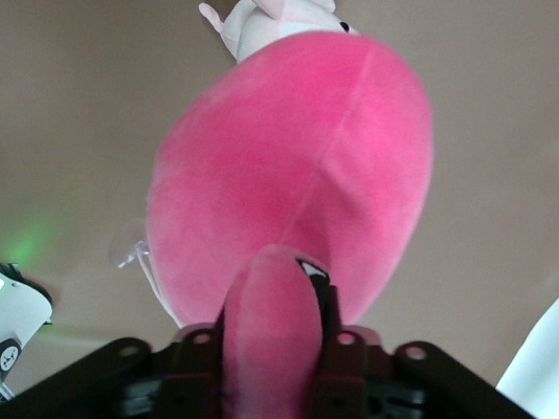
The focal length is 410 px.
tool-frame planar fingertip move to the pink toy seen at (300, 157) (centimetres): right: 0.7 and up: 6.7
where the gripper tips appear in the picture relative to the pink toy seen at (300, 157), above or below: below
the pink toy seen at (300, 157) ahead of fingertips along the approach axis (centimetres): 1.4
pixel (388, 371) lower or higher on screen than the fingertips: lower
